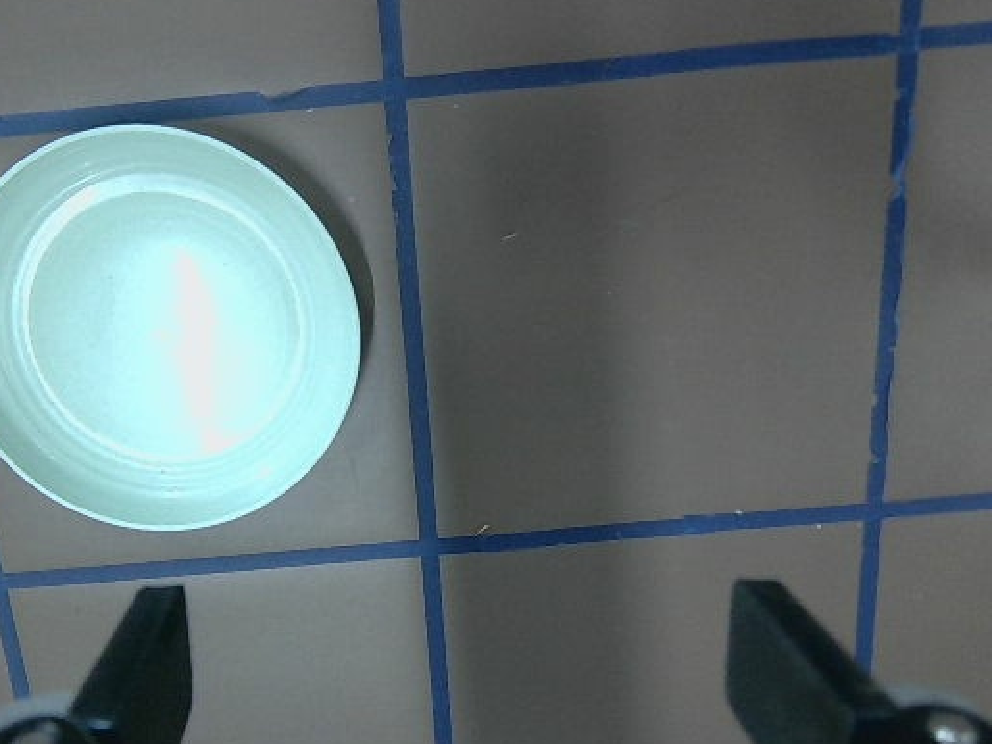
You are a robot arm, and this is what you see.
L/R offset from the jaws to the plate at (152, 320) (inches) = left 5.4
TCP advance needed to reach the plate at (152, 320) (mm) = 291
